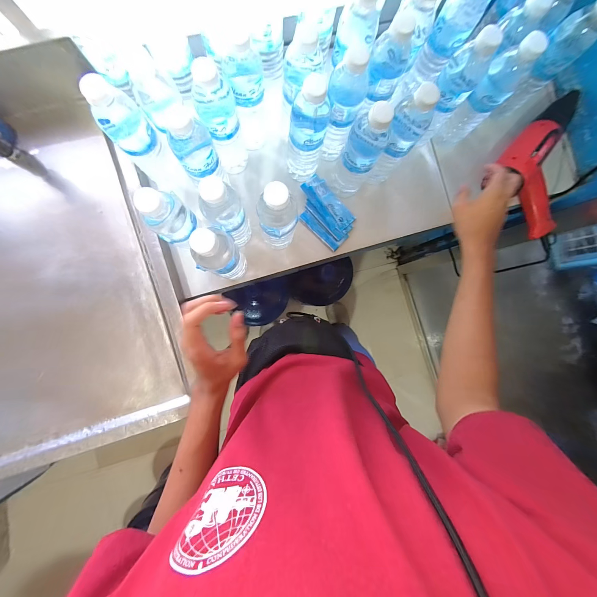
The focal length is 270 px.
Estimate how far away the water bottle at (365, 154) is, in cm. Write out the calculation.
Opposite edges: (385, 100), (344, 197)
True size ≈ 17.6 cm
Apparent size = √((385 - 344)² + (197 - 100)²) = 105 px
Depth = focal length × true size / apparent size = 270 × 17.6 / 105 = 45.3 cm
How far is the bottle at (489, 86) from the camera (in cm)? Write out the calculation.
Opposite edges: (540, 30), (446, 147)
True size ≈ 26.4 cm
Apparent size = √((540 - 446)² + (147 - 30)²) = 150 px
Depth = focal length × true size / apparent size = 270 × 26.4 / 150 = 47.5 cm
